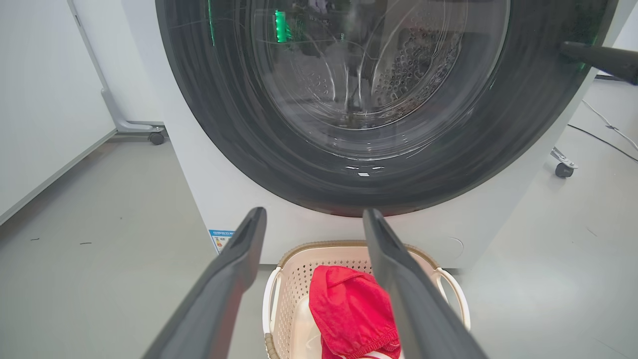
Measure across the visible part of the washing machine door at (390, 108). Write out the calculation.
Real size ≈ 52.1 cm
Endpoints: (189, 108), (574, 108)
Size in pixels = 574 - 189 = 385 px
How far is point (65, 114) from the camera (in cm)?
80.9
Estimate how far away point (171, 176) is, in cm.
88.1
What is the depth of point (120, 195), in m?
0.79
